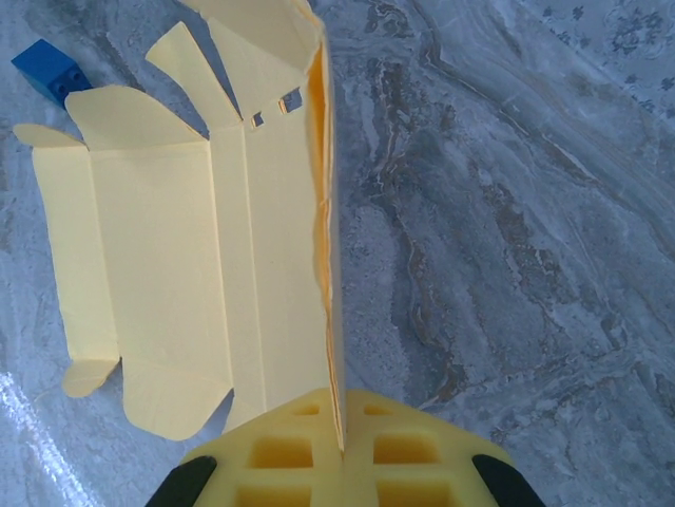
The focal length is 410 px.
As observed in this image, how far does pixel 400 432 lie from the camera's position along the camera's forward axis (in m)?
0.071

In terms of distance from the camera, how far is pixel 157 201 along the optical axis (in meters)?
0.230

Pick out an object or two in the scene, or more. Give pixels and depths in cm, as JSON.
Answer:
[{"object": "paper box", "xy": [169, 275], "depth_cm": 23.9}, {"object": "blue cube", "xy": [47, 66], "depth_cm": 32.9}]

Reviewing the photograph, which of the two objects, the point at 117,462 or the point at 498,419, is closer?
the point at 117,462

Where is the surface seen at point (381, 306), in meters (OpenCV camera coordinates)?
(0.033, 0.041, 0.324)

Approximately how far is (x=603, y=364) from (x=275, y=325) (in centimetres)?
28.2

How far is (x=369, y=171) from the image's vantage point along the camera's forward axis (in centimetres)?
36.3

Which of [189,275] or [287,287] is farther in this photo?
[189,275]

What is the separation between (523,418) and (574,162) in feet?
0.788

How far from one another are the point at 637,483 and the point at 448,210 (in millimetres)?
246

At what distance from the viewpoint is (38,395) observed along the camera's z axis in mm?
281

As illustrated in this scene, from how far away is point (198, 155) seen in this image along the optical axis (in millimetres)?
210

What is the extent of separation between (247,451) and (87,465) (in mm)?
276

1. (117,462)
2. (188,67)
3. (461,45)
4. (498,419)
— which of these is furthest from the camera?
(461,45)

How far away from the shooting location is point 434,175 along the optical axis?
1.205 ft

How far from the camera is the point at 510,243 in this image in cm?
35.3

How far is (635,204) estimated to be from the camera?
0.378 metres

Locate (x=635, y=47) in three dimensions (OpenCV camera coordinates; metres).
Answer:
(0.297, -0.207, 0.409)
